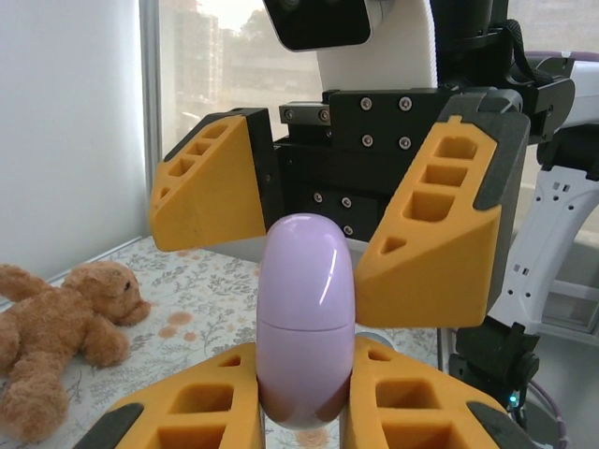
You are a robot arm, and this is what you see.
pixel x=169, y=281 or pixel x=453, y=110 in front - pixel x=453, y=110
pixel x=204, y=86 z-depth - 0.871 m
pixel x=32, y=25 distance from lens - 0.626 m
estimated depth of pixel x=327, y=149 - 0.167 m
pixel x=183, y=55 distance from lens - 0.858 m
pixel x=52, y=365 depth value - 0.443 m
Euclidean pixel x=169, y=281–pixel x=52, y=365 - 0.312 m
